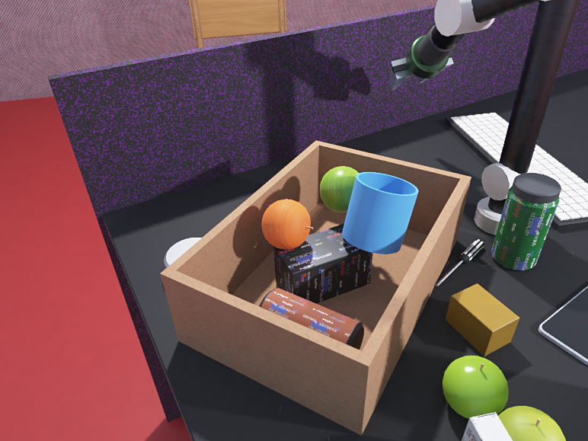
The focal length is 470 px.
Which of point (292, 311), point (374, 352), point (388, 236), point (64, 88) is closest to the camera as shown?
point (374, 352)

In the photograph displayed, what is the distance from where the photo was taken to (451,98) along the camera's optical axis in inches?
45.62

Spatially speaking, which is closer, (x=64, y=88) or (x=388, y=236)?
(x=388, y=236)

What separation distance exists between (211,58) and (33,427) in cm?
110.8

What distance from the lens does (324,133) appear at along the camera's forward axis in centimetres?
101.4

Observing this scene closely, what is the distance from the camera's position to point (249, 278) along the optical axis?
2.287 ft

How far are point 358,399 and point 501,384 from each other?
0.499ft

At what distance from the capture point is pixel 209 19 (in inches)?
81.18

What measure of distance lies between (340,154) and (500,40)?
65.4 centimetres

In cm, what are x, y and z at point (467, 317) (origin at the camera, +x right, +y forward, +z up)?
(21.7, 58.2, -12.2)

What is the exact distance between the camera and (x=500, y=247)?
0.692 m

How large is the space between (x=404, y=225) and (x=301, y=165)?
0.217 metres

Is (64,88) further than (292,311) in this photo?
Yes

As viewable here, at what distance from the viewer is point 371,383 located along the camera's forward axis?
463 millimetres

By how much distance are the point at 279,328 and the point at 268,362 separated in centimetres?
6.8

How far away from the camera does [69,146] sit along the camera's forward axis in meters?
2.609

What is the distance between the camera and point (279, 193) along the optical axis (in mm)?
712

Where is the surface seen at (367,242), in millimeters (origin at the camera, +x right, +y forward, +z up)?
(95, 604, -29)

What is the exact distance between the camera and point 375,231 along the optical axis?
0.595 m

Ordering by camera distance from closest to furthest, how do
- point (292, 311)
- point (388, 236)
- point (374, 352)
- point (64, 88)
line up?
1. point (374, 352)
2. point (292, 311)
3. point (388, 236)
4. point (64, 88)

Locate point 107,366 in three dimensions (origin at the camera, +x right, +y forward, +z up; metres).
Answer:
(-0.564, 1.407, -0.443)

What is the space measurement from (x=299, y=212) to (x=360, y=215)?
0.078 m
